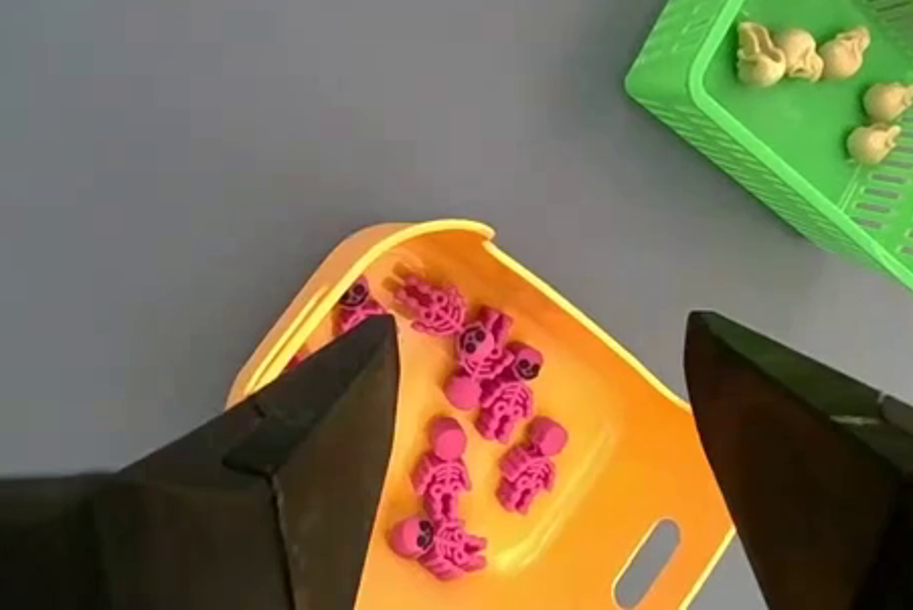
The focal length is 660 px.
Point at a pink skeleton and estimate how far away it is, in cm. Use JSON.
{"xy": [529, 471], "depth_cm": 22.7}
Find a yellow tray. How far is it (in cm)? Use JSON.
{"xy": [636, 479], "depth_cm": 23.4}
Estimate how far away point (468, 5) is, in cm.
20.5
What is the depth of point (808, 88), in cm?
26.0
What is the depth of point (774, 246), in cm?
27.2
